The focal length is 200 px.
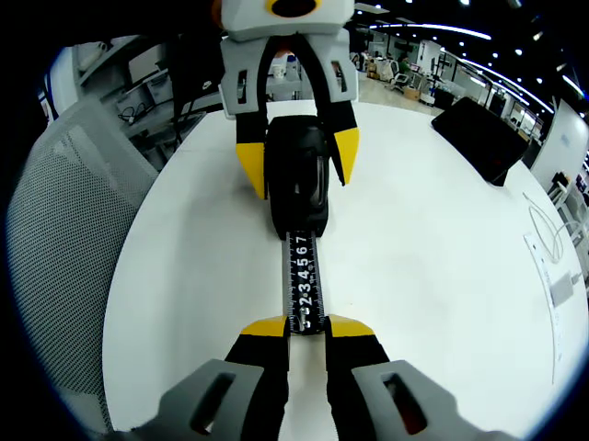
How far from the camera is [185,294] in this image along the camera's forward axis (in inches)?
5.20

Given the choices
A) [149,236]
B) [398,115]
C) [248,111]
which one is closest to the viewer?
[248,111]

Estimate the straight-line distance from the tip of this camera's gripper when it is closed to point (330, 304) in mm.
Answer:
18

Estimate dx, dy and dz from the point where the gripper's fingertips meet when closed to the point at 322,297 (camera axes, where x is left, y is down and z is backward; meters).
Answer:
(-0.010, -0.013, -0.001)

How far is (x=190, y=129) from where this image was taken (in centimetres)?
107.9

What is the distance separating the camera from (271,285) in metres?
0.140

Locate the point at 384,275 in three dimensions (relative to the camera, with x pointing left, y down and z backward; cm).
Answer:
(-6.6, 4.0, -14.4)

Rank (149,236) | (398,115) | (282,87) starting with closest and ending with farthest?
(149,236) < (398,115) < (282,87)

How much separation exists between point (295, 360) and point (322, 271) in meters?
0.070

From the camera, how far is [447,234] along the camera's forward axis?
16.7cm

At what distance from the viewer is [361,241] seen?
0.164 m

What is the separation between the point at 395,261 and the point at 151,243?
0.240m

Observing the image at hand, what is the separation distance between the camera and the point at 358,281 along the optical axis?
0.465ft

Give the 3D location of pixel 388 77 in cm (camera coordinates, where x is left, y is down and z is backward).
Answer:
(-216.4, -370.1, -348.2)

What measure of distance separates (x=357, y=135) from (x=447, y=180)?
19.6cm

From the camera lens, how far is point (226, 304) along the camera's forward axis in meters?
0.130

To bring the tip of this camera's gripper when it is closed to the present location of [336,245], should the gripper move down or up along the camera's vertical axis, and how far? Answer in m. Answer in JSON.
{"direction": "up", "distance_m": 0.045}

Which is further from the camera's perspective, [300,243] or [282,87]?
[282,87]

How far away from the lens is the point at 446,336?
106mm

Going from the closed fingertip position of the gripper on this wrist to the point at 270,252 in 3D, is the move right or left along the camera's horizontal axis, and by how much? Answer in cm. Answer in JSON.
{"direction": "left", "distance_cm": 3.0}

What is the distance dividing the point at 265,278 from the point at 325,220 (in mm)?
65

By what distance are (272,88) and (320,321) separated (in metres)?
0.959

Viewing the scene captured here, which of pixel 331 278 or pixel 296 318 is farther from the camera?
pixel 331 278

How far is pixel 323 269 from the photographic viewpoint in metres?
0.148

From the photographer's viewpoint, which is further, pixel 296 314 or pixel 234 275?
pixel 234 275

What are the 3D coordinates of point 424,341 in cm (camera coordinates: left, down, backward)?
(-9.3, 8.8, -10.7)

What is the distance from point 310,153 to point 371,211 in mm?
97
